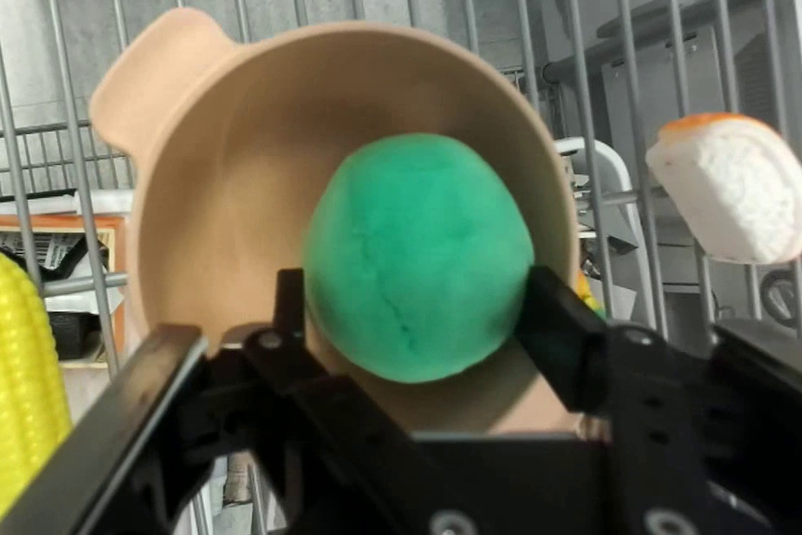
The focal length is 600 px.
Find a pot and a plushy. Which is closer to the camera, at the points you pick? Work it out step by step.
Pot: pixel (223, 168), depth ≈ 19.1 cm
Plushy: pixel (419, 233), depth ≈ 15.1 cm
Depths: 15.1 < 19.1
Closer: plushy
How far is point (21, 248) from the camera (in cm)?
56.6
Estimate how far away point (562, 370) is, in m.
0.139
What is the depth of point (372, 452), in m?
0.082
